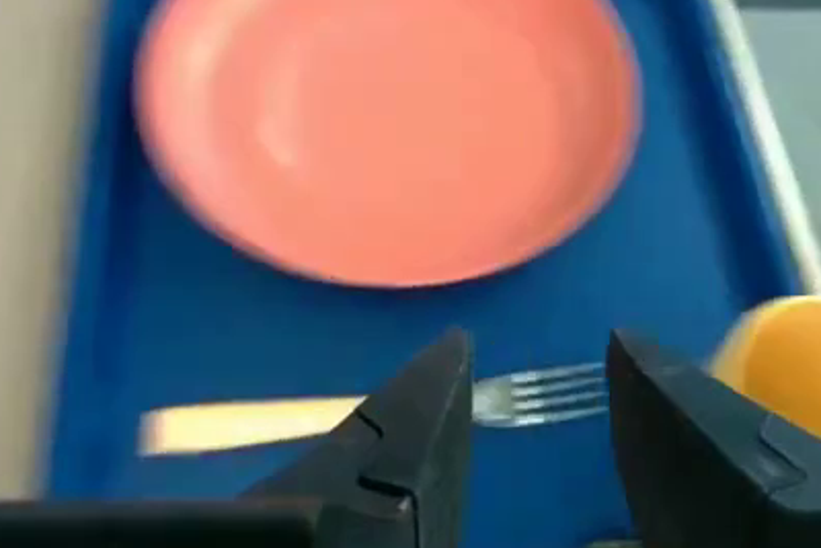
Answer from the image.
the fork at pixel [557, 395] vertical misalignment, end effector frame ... 12.2 cm down
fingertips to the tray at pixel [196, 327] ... 25.2 cm
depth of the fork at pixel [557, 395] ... 32.0 cm
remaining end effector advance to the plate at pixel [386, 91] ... 29.1 cm
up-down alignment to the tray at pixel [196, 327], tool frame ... 8.8 cm down
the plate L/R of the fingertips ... Left
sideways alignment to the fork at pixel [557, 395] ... 2.1 cm to the right
